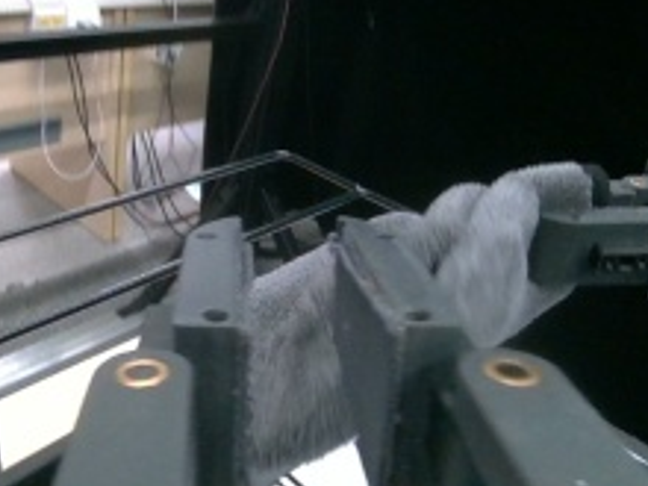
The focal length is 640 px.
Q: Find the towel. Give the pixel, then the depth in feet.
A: (487, 237), 0.6 feet
